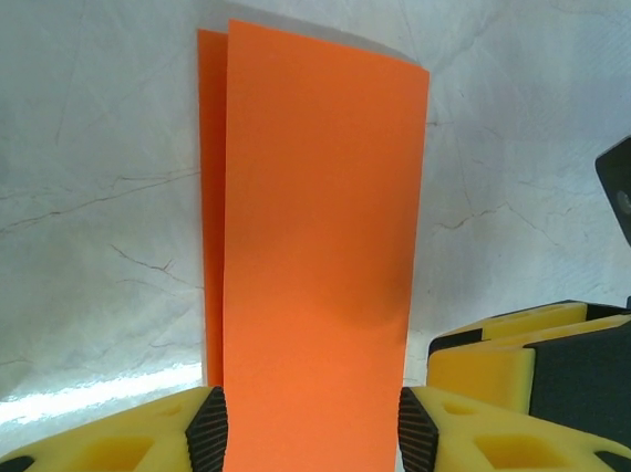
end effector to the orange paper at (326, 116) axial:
82mm
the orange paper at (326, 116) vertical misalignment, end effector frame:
47mm up
